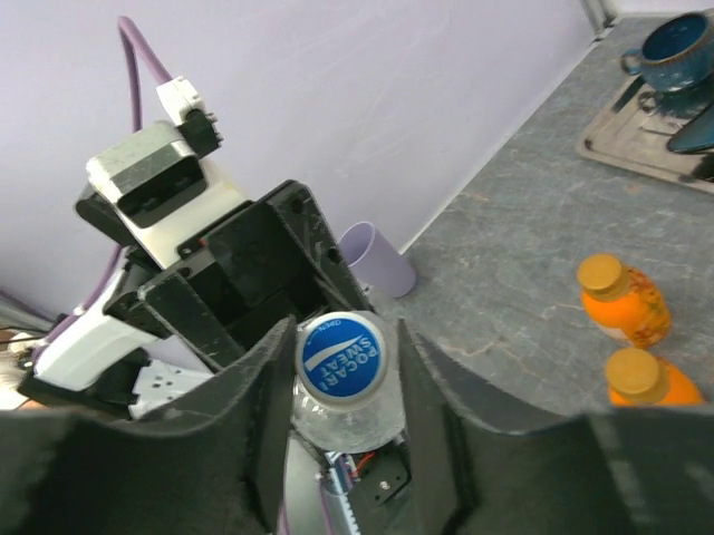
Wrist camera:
Operator: the depth at the spot at pixel (166,125)? (Unit: centimetres)
Robot: 19.6
Operator: please estimate depth for the spot at pixel (262,253)
(Unit: centimetres)
Robot: 24.2
Operator: Tell which is farther away: the spot at pixel (645,129) or the spot at pixel (465,55).
Robot: spot at pixel (465,55)
Operator: Given the spot at pixel (273,65) and the spot at pixel (698,128), return the one closer to the camera.
Robot: spot at pixel (698,128)
Operator: What's the as-the-crow-flies distance from the spot at pixel (61,69) to the spot at pixel (645,129)? (Unit: centimetres)
Robot: 77.8
Operator: I want to know how far the spot at pixel (61,69) is from the camera. (Unit: centimetres)
Robot: 56.5
Operator: Measure the straight-line distance from the spot at pixel (465,55) to the spot at pixel (262,253). (Unit: centimetres)
Robot: 65.7
